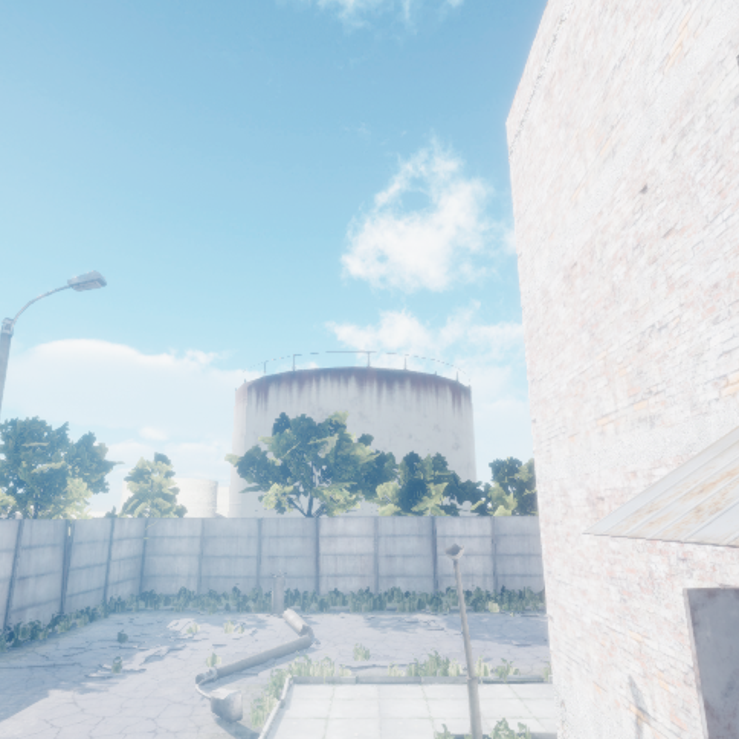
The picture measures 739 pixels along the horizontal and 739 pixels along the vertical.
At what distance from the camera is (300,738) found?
8.20m

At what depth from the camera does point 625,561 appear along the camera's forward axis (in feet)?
19.4

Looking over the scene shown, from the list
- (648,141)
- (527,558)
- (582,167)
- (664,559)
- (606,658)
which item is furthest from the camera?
(527,558)

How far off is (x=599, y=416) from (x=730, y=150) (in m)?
3.43

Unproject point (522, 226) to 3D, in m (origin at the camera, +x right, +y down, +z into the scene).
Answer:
(3.13, -2.86, 10.20)

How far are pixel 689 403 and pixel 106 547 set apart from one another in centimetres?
2240

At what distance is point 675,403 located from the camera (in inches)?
198

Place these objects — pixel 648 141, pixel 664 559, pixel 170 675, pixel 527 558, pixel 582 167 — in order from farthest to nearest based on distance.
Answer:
pixel 527 558
pixel 170 675
pixel 582 167
pixel 648 141
pixel 664 559

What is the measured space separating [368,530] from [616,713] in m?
18.6

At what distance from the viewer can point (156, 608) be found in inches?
770

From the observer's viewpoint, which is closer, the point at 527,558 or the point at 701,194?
the point at 701,194

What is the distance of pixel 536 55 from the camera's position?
374 inches

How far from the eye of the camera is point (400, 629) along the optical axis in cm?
1619

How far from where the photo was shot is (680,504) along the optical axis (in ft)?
9.10

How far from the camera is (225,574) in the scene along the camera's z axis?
23.4m

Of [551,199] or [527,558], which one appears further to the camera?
[527,558]

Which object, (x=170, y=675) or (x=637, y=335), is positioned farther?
(x=170, y=675)

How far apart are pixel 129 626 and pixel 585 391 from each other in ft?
56.6

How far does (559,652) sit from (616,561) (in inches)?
113

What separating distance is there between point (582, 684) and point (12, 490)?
25.5 m

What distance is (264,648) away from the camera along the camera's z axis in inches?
550

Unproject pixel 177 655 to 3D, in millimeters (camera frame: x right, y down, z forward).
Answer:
(-5391, 8098, 13200)

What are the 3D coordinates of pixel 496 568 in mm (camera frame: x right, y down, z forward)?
(6276, 9879, 23486)
